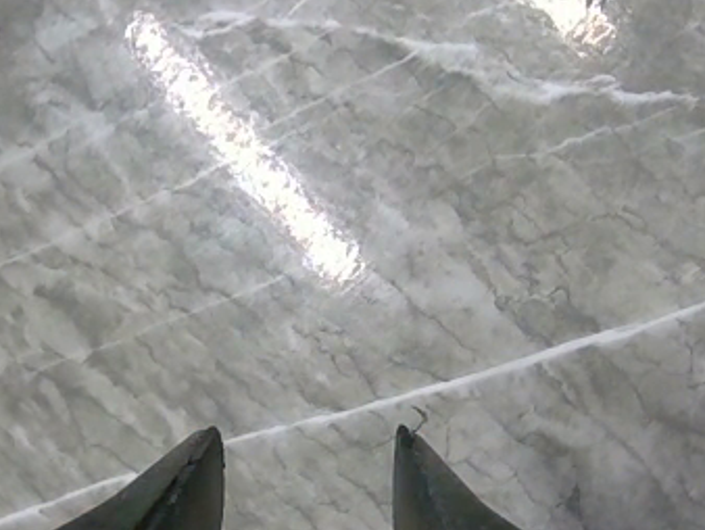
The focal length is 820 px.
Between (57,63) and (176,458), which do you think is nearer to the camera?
(176,458)

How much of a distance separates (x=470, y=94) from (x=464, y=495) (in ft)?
0.388

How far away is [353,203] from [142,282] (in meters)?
0.069

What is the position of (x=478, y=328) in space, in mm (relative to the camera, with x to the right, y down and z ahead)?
(32, 16, 206)

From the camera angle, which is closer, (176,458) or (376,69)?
(176,458)

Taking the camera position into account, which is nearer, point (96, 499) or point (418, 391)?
point (418, 391)

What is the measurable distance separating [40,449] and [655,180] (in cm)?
20.0

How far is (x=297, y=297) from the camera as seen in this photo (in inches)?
8.78

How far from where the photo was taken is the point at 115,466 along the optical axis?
24.9 centimetres

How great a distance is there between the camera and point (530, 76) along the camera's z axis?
7.79 inches

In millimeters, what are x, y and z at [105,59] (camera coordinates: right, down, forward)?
(-70, -58, 238)

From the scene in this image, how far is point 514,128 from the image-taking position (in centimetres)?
20.0

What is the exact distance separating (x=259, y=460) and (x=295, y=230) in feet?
0.218

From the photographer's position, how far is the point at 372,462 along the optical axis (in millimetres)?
219

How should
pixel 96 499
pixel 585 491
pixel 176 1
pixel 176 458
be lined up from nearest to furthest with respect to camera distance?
pixel 176 458, pixel 585 491, pixel 176 1, pixel 96 499

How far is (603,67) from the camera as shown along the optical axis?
192mm

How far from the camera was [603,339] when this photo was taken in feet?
0.643

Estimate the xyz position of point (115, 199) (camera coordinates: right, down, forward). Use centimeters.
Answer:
(-6.9, -1.9, 24.1)

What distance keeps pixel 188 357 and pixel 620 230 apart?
0.404 feet

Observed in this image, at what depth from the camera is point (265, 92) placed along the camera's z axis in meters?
0.222

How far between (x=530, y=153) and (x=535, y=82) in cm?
1.6

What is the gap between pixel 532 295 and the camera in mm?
201

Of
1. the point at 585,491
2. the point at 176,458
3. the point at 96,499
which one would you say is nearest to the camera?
the point at 176,458
